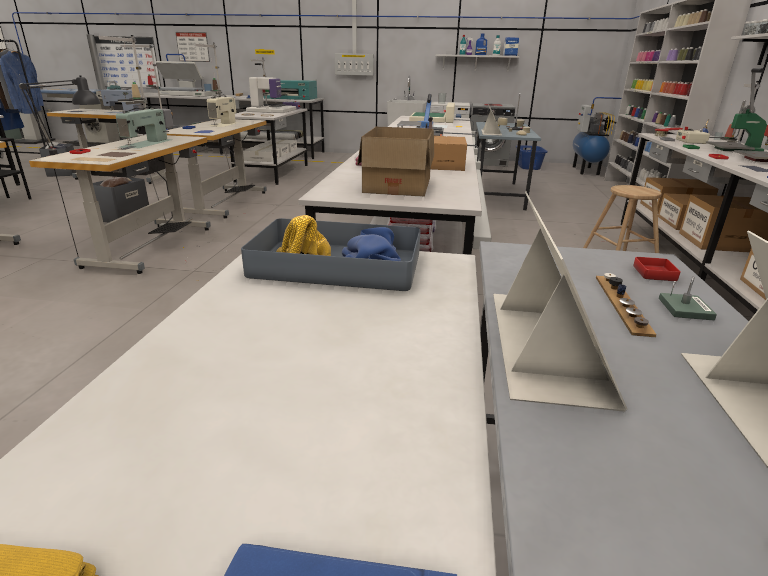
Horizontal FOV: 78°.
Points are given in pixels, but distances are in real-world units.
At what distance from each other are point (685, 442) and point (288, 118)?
26.395 ft

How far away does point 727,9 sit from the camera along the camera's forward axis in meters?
3.926

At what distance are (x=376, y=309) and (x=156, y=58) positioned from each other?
27.735 ft

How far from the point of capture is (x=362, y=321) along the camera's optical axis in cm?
116.3

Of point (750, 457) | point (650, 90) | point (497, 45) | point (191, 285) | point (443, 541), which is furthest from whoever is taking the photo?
point (497, 45)

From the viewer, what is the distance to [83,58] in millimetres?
7978

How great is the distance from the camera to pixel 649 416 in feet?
2.592

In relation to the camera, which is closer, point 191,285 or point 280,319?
point 280,319

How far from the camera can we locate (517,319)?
1077mm

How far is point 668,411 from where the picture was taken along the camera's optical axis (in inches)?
31.59

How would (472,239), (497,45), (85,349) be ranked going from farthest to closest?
(497,45) > (85,349) > (472,239)

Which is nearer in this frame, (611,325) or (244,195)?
(611,325)

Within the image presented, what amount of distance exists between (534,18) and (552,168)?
2099 mm

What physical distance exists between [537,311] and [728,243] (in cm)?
295.5

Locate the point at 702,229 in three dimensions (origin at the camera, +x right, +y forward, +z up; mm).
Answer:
(2207, 3296, 405)

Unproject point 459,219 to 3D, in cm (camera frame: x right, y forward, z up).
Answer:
(30.9, 194.8, 28.1)

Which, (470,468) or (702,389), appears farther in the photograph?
(702,389)

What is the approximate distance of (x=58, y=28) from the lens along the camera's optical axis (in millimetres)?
7833

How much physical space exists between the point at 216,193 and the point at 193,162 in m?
1.052

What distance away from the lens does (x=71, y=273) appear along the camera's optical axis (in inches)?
130.92

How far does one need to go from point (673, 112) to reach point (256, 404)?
5.791 meters

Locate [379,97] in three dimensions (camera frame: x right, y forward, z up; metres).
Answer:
(-0.071, 7.543, 3.022)

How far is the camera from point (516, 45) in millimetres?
6834
